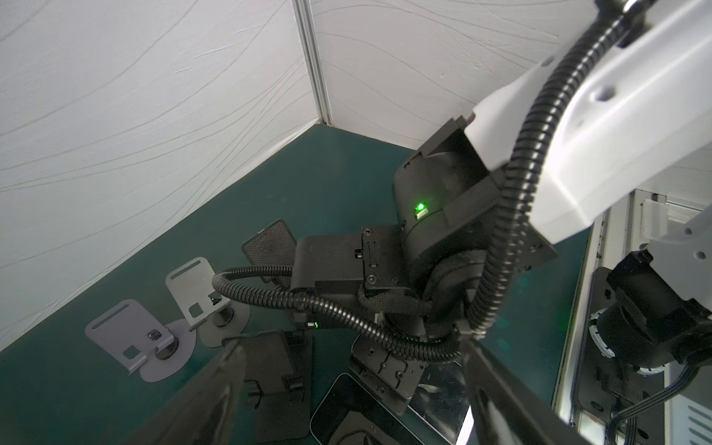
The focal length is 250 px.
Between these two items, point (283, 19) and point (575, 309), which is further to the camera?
point (283, 19)

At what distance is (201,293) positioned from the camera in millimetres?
356

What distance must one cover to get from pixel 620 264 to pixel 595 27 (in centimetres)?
29.5

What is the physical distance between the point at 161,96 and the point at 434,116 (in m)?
0.595

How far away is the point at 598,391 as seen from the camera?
0.914 ft

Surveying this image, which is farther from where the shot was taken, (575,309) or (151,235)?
(151,235)

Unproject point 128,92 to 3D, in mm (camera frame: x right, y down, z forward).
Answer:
(-406, -206, 452)

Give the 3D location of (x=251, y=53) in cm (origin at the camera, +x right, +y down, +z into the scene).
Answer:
(-24.2, -36.1, 60.3)

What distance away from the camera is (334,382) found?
32.5 centimetres

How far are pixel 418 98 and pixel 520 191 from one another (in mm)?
589

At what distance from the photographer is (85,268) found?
0.494 metres

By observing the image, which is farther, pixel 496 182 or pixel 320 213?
pixel 320 213

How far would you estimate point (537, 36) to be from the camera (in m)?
0.414

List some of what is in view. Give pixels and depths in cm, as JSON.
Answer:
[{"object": "flat phone screen", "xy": [438, 393], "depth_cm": 30.4}, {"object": "green indicator lamp", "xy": [421, 208], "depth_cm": 13.2}]

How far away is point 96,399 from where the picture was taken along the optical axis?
0.356 metres

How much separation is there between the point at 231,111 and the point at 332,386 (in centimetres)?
59.5

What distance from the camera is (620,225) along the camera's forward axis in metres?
0.417

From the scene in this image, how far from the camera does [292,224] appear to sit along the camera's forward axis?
20.97 inches
